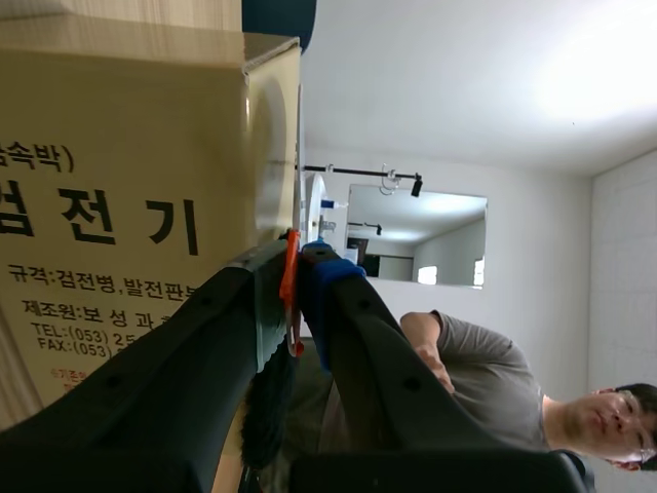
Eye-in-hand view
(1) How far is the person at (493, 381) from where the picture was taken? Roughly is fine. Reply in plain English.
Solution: It's 0.9 m away.
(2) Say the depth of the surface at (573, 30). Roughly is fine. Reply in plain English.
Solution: About 1.3 m.
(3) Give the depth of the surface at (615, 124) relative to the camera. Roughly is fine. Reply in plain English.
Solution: Around 1.8 m.
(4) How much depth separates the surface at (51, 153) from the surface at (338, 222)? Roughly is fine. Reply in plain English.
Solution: It's 2.4 m deeper.
